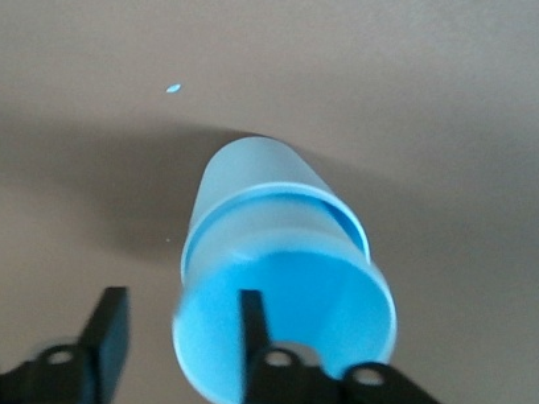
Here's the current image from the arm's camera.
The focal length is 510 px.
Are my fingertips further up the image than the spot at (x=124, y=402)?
Yes.
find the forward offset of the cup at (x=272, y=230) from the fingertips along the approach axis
Looks like 0.7 cm.
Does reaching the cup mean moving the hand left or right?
Confirmed: right.
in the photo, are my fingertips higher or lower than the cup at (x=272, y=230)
The fingertips are lower in the photo.
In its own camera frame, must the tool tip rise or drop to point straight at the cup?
Move the hand up.
